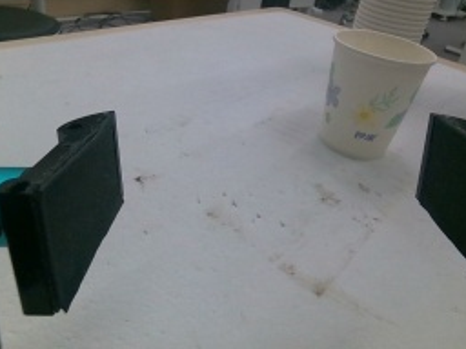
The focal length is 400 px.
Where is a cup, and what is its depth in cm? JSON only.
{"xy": [381, 62], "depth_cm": 25.0}
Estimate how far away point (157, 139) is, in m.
0.280
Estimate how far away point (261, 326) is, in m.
0.165
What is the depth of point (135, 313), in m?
0.162
